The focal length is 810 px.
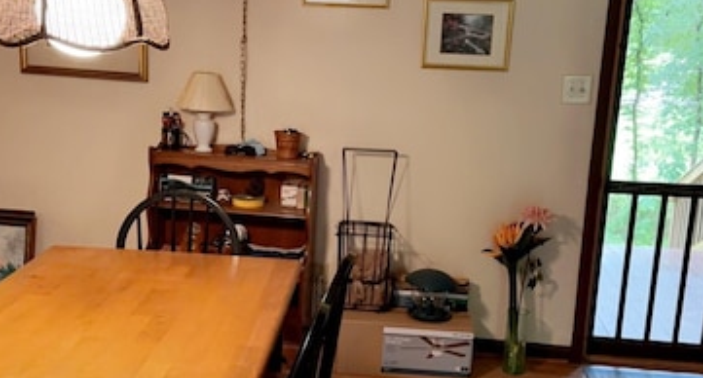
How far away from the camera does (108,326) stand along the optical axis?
2.00 m

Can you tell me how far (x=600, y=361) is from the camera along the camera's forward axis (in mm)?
3683

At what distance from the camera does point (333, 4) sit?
3.47 m

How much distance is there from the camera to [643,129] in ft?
11.7

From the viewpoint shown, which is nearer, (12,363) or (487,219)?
(12,363)

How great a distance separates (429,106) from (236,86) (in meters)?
0.85

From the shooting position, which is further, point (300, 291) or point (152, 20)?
point (300, 291)

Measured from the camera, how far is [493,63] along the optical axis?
3470 millimetres

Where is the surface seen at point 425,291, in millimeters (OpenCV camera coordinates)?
(315, 435, 3440)

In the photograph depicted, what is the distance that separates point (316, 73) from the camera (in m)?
3.54

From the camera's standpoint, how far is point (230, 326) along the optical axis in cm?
203

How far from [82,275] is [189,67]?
1456 mm

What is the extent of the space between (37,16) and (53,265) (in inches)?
35.8

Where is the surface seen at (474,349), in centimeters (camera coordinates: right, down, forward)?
(56, 73, 369)

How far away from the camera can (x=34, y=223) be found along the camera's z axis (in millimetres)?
3783

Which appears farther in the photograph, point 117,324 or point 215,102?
point 215,102

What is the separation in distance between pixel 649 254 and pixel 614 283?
55 cm

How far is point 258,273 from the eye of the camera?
2.45 meters

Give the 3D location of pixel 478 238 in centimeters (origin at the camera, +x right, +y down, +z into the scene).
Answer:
(57, 22, 363)

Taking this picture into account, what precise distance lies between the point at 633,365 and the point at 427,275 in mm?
1072

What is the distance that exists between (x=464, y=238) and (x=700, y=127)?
1.14 meters
